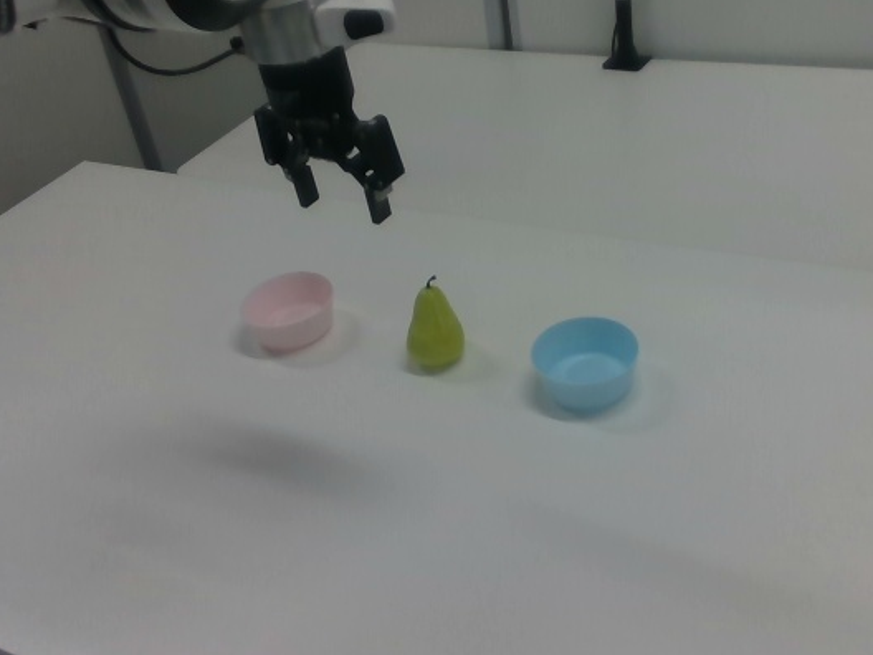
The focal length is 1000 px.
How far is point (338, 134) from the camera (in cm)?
88.1
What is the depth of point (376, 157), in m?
0.869
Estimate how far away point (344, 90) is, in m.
0.868
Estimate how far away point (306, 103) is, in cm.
85.2
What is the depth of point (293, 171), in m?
0.950
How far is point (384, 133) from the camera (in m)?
0.873
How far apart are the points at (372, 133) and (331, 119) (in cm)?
4.2
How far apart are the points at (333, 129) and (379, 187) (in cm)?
6.5
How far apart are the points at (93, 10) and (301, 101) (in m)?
0.176
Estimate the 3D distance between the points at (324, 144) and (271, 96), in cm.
6.1
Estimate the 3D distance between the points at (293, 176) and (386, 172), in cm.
12.2
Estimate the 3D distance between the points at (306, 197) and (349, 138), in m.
0.115
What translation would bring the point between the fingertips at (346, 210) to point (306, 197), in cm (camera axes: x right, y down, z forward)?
-4.0, -1.4, 1.5
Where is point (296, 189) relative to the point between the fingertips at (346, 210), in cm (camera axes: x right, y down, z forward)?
-4.8, -2.1, 0.6
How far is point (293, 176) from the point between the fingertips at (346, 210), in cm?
6.0
